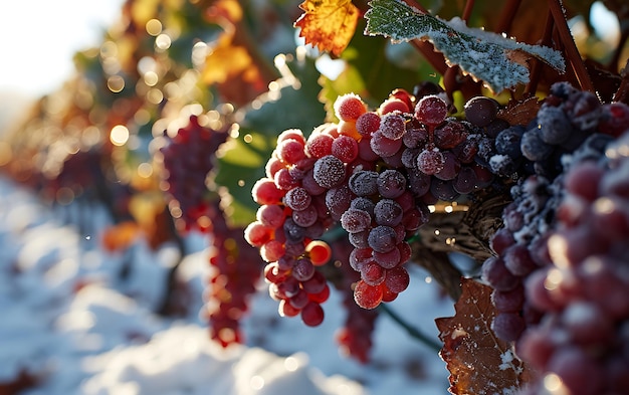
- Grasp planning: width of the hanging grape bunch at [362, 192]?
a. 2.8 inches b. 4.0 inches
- b.
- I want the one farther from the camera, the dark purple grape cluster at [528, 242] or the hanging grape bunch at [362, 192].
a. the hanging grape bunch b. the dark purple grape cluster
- a.
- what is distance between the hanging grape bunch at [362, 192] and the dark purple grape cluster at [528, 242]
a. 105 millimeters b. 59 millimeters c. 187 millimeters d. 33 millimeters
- a.
